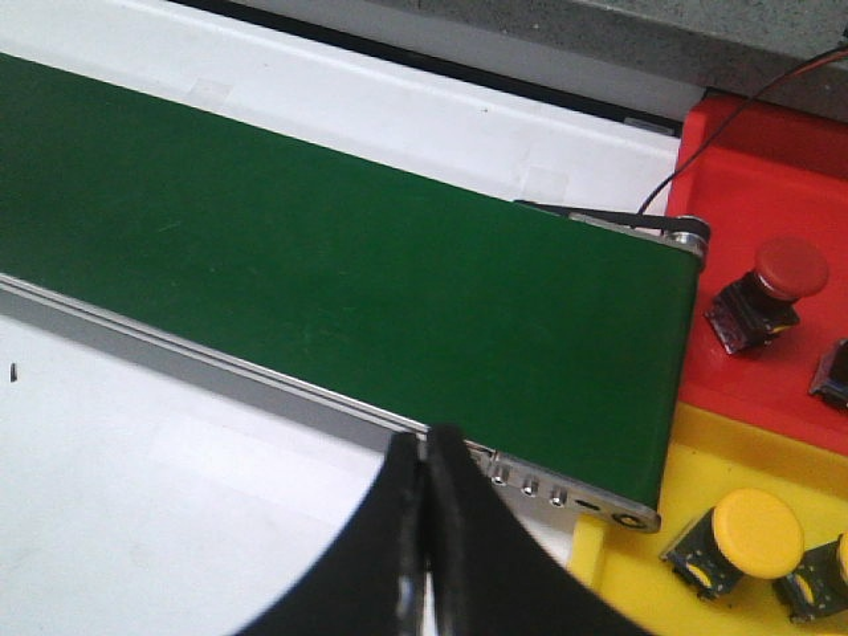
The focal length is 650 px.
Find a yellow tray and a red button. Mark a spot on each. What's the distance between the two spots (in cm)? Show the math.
Yellow tray: at (702, 457), depth ~ 37.7 cm
Red button: at (774, 285), depth ~ 35.3 cm
Offset in the image plane ~ 10.2 cm
Depth offset = 37.7 - 35.3 = 2.4 cm
Distance = sqrt(offset in the image plane**2 + depth offset**2) = sqrt(10.2**2 + 2.4**2) = 10.5 cm
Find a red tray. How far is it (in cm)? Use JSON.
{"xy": [755, 158], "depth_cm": 49.3}
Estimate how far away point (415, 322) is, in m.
0.344
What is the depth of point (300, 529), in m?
0.357
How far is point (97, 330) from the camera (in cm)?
41.7
